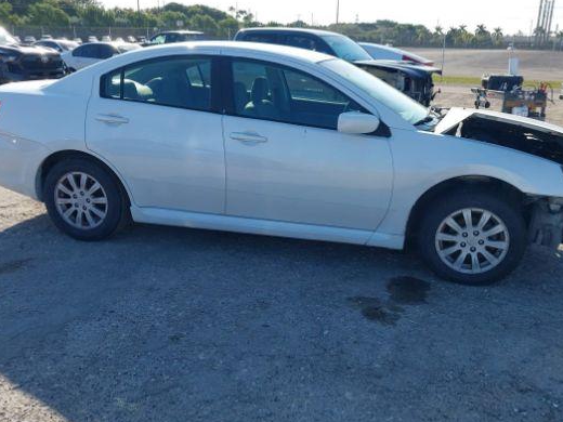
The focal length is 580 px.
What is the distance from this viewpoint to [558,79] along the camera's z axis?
28122 millimetres

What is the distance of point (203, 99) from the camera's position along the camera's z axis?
4.76 meters

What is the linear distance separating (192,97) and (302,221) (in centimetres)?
136

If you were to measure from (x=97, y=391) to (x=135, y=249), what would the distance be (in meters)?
2.05

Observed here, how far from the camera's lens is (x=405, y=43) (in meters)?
63.4

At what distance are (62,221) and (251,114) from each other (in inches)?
78.6

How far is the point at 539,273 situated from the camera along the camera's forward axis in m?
4.72

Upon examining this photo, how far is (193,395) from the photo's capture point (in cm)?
308

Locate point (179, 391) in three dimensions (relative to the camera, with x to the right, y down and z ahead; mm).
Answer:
(-549, 968, 3115)

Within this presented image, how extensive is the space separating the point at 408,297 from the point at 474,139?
1422 millimetres

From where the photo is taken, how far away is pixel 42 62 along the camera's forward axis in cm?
1350

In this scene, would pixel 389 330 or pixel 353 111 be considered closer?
pixel 389 330

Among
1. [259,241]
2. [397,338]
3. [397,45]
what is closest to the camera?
[397,338]

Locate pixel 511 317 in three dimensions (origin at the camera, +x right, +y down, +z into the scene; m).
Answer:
(1.59, 0.74, 3.98)

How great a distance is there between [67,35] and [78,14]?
20635 mm

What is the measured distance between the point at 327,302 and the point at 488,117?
2.09m

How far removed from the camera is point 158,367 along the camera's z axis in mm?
3322

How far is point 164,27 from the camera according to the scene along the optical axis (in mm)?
62866

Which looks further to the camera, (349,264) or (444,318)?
(349,264)

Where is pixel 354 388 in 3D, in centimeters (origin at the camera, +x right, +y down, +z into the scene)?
(40, 97, 315)

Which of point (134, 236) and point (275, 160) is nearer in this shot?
point (275, 160)

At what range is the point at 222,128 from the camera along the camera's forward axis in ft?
15.2

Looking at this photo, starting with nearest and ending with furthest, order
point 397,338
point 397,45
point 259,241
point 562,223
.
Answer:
point 397,338
point 562,223
point 259,241
point 397,45
